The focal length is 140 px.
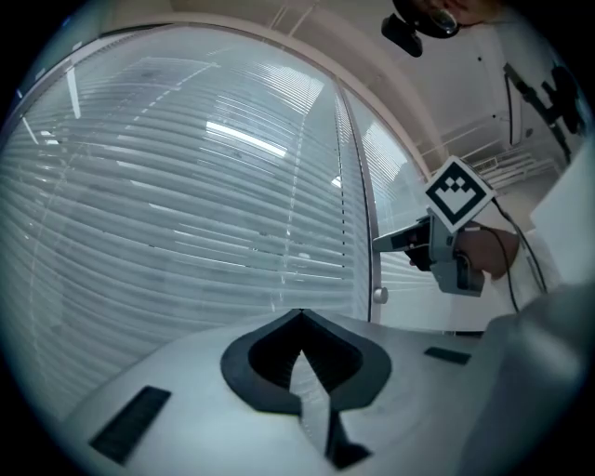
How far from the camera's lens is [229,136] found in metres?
0.179

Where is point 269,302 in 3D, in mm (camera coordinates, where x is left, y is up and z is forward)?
(36, -79, 161)

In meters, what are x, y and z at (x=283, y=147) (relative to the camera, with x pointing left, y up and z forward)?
(0.028, 0.166, 0.229)

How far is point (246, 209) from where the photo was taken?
173mm

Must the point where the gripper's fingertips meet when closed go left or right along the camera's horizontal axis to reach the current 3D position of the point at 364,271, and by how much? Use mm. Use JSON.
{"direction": "right", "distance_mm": 117}

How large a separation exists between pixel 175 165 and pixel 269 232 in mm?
152

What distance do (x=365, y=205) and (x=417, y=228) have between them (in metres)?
0.143

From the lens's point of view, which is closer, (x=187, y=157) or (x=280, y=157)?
(x=187, y=157)

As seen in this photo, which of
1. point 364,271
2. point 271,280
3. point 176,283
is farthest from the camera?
point 364,271

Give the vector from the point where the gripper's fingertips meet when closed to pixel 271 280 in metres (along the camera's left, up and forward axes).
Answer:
(0.042, 0.001, 0.060)

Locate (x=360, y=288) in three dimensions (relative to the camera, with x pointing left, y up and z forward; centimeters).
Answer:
(-11.4, -9.3, 23.8)

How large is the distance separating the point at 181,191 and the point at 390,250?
303 mm

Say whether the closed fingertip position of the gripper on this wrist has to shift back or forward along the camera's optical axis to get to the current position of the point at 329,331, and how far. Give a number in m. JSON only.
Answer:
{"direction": "back", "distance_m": 0.040}

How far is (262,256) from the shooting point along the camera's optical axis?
0.171 m

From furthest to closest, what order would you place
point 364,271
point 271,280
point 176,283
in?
1. point 364,271
2. point 271,280
3. point 176,283

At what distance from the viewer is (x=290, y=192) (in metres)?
0.215

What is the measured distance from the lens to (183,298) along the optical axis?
0.115 metres

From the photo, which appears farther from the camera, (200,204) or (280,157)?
(280,157)

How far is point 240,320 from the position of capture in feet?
0.461

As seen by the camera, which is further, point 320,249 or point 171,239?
point 320,249

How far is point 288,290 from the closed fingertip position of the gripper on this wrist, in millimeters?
73

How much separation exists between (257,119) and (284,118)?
0.071 meters

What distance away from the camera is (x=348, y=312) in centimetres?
21.5

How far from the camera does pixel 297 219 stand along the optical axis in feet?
0.690

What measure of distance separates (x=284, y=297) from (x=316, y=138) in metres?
0.330

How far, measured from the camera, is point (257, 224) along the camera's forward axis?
0.176 m

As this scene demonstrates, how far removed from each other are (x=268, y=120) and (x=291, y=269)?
28.3 cm
